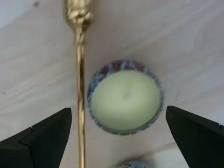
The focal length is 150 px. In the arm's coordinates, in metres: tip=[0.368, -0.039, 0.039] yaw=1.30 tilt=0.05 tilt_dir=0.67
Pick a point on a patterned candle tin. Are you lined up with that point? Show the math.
Patterned candle tin: at (125, 101)
Spot straight below the gripper: (116, 105)
Error right in the image ≈ 0.007 m
Error up in the image ≈ 0.003 m
Image right, in the arm's axes = (cos(yaw), sin(yaw)) = (cos(1.30), sin(1.30)) = (0.267, 0.964)
Image up, in the arm's axes = (-sin(yaw), cos(yaw)) = (-0.964, 0.267)
Move = error right * image right + error up * image up = 0.007 * (0.267, 0.964) + 0.003 * (-0.964, 0.267) = (-0.001, 0.008) m
Target = tip + move = (0.368, -0.039) + (-0.001, 0.008) = (0.367, -0.031) m
Distance to move = sqrt((-0.001)^2 + 0.008^2) = 0.008 m
Lined up (within 0.02 m)? 0.008 < 0.02, so yes
